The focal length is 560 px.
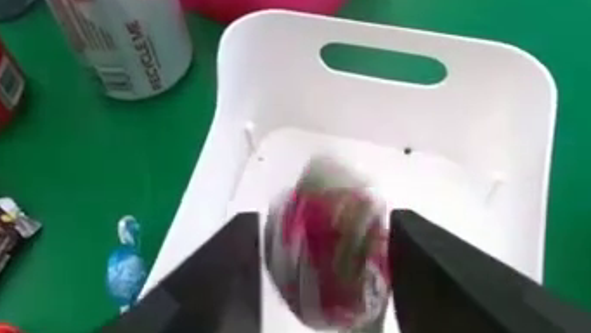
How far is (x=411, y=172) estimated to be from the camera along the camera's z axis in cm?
29.2

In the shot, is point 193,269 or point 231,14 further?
point 231,14

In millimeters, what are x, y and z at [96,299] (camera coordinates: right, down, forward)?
(-96, 64, 268)

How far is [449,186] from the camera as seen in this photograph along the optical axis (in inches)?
11.23

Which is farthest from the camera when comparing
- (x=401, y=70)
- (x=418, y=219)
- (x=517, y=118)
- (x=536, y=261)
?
(x=401, y=70)

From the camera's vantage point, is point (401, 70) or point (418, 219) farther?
point (401, 70)

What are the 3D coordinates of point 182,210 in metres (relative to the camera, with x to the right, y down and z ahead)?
(-0.045, 0.017, 0.222)

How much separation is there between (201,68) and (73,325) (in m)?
0.17

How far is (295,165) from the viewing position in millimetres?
299

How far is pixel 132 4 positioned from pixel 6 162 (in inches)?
4.84

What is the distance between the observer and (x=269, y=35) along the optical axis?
25.2 cm

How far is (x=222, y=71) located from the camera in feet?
0.80

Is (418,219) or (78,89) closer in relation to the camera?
(418,219)

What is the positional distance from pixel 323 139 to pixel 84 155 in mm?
135

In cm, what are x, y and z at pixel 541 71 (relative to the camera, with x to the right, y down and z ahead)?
(9.4, -3.6, 22.0)

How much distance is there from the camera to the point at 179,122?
12.68 inches

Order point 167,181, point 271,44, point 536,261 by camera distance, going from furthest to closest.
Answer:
point 167,181, point 271,44, point 536,261

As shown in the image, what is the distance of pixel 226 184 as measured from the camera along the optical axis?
0.876ft

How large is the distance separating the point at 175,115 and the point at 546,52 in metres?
0.22

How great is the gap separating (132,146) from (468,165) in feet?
0.59

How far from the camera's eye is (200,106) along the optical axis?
1.075 feet

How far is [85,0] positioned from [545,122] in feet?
0.68

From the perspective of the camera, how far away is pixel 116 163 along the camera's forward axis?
1.017ft
